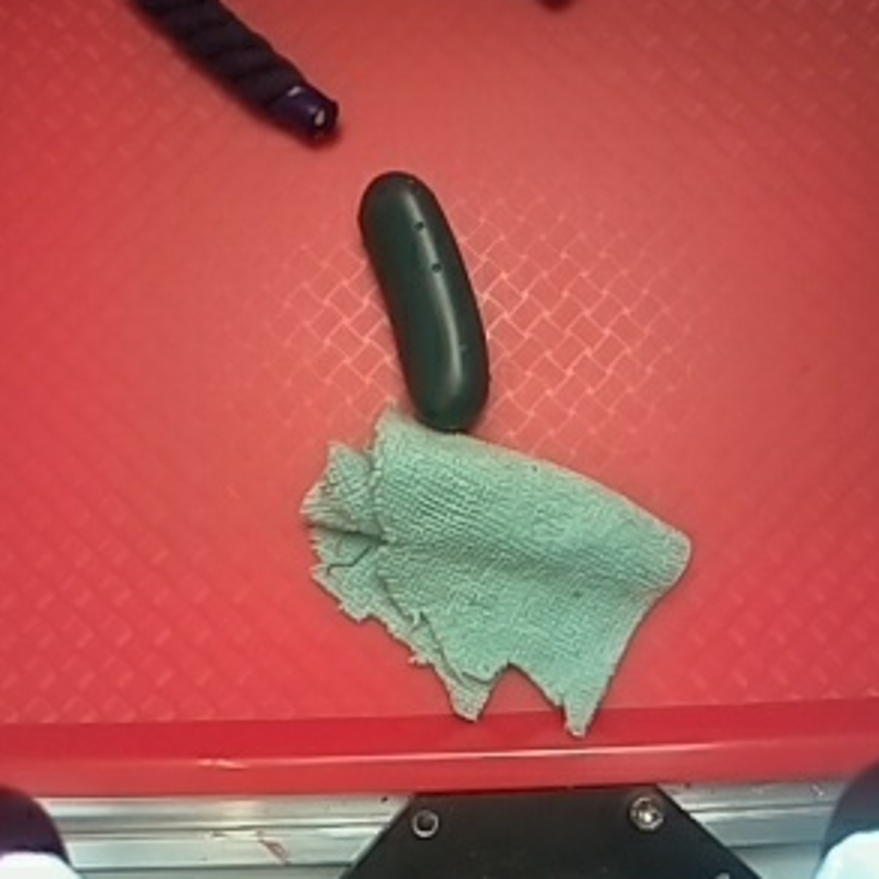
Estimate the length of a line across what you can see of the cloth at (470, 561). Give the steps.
True size ≈ 9.6 cm
Endpoints: (326, 474), (623, 655)
Apparent size = √((623 - 326)² + (655 - 474)²) = 348 px
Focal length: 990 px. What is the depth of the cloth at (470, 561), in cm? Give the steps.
Distance = focal length × true size / apparent size = 990 × 9.6 / 348 = 27.3 cm
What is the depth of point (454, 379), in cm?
26.5
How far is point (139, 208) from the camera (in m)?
0.29
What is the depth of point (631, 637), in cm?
27.5
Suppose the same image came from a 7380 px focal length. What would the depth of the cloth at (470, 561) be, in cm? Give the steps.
Distance = focal length × true size / apparent size = 7380 × 9.6 / 348 = 203.6 cm
